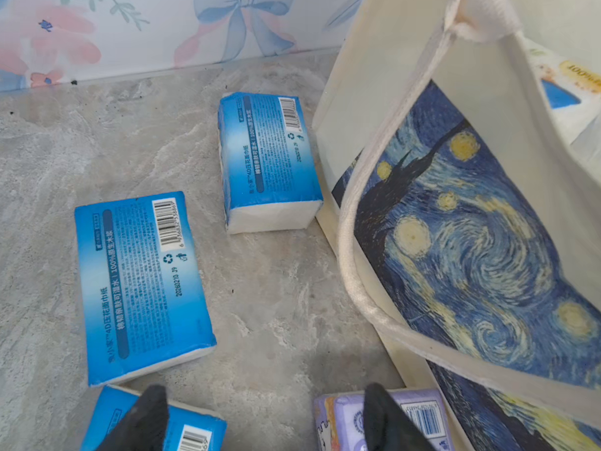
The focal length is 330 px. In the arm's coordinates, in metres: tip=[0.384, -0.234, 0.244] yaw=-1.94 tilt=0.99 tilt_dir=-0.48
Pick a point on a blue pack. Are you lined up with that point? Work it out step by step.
Blue pack: pixel (196, 429)
Going straight down, the gripper lands at: (222, 405)
Offset right in the image ≈ -0.021 m
Offset up in the image ≈ -0.013 m
Image right, in the arm's axes = (cos(yaw), sin(yaw)) = (cos(-1.94), sin(-1.94)) = (-0.361, -0.933)
Image up, in the arm's axes = (-sin(yaw), cos(yaw)) = (0.933, -0.361)
Move = offset right * image right + offset up * image up = -0.021 * (-0.361, -0.933) + (-0.013) * (0.933, -0.361) = (-0.005, 0.024) m
Goal = tip + move = (0.384, -0.234) + (-0.005, 0.024) = (0.379, -0.210) m
Length of the move = sqrt((-0.005)^2 + 0.024^2) = 0.025 m
Lined up (within 0.02 m)? 0.025 >= 0.02, so no
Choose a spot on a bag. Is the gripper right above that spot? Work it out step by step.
Bag: pixel (507, 274)
Going straight down, the gripper lands at: (222, 405)
Offset right in the image ≈ 0.166 m
Offset up in the image ≈ 0.066 m
Image right, in the arm's axes = (cos(yaw), sin(yaw)) = (cos(-1.94), sin(-1.94)) = (-0.361, -0.933)
Image up, in the arm's axes = (-sin(yaw), cos(yaw)) = (0.933, -0.361)
Move = offset right * image right + offset up * image up = 0.166 * (-0.361, -0.933) + 0.066 * (0.933, -0.361) = (0.002, -0.179) m
Goal = tip + move = (0.384, -0.234) + (0.002, -0.179) = (0.386, -0.413) m
Length of the move = sqrt(0.002^2 + (-0.179)^2) = 0.179 m
Lined up (within 0.02 m)? 0.179 >= 0.02, so no
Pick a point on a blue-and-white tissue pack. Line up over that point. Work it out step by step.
Blue-and-white tissue pack: pixel (271, 187)
Going straight down, the gripper lands at: (222, 405)
Offset right in the image ≈ 0.032 m
Offset up in the image ≈ 0.168 m
Image right, in the arm's axes = (cos(yaw), sin(yaw)) = (cos(-1.94), sin(-1.94)) = (-0.361, -0.933)
Image up, in the arm's axes = (-sin(yaw), cos(yaw)) = (0.933, -0.361)
Move = offset right * image right + offset up * image up = 0.032 * (-0.361, -0.933) + 0.168 * (0.933, -0.361) = (0.145, -0.091) m
Goal = tip + move = (0.384, -0.234) + (0.145, -0.091) = (0.529, -0.325) m
Length of the move = sqrt(0.145^2 + (-0.091)^2) = 0.171 m
Already lined up (within 0.02 m)? 0.171 >= 0.02, so no
